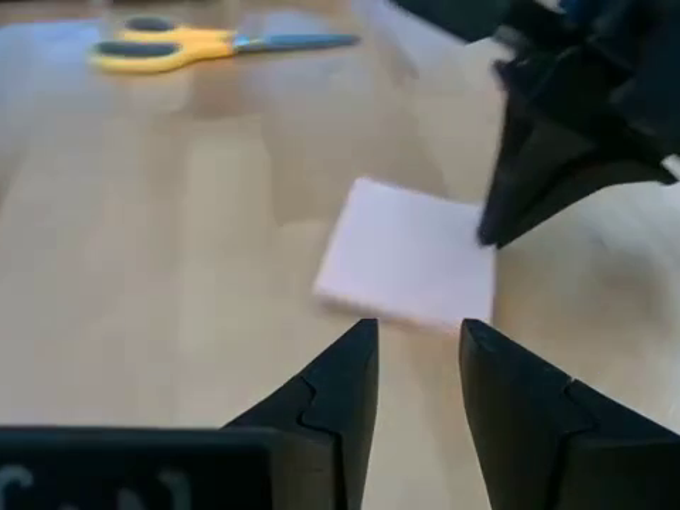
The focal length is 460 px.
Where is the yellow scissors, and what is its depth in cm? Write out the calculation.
Location: (157, 44)
Endpoints: (95, 45), (340, 45)
Span in pixels = 340 - 95 = 245 px
Physical span ≈ 18.0 cm
Depth = focal length * physical span / span in pixels = 460 * 18.0 / 245 = 33.8 cm
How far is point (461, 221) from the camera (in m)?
0.233
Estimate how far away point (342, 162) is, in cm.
26.4
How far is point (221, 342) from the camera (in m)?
0.192
